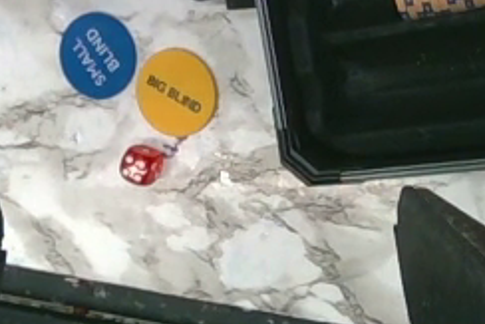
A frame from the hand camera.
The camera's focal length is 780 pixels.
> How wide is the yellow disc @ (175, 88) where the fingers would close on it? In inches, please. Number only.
1.9
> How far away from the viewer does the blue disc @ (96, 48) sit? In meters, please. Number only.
0.437
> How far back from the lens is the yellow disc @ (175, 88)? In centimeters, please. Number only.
42.2
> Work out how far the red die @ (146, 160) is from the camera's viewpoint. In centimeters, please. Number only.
42.4
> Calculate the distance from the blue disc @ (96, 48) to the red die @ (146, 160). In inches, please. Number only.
2.7
